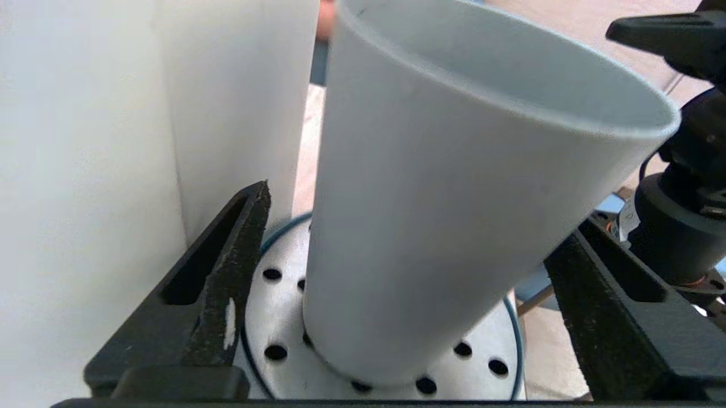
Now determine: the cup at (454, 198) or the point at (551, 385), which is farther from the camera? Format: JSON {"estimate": "point at (551, 385)"}
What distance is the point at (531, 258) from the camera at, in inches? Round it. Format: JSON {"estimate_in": 4}
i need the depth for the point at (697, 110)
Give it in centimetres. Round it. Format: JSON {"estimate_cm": 29}
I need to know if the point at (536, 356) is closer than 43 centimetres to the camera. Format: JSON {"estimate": false}
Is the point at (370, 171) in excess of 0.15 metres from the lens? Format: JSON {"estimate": false}
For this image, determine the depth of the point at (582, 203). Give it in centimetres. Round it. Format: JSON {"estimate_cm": 8}
